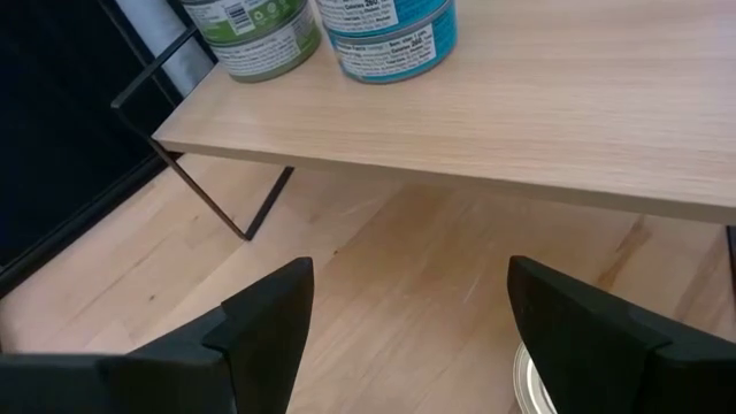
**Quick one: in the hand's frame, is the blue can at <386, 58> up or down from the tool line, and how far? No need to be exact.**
7 cm up

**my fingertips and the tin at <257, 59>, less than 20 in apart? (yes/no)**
Yes

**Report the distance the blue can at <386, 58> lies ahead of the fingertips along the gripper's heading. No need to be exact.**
14 cm

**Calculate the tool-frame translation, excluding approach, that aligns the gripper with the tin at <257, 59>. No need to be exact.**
9 cm left / 7 cm up

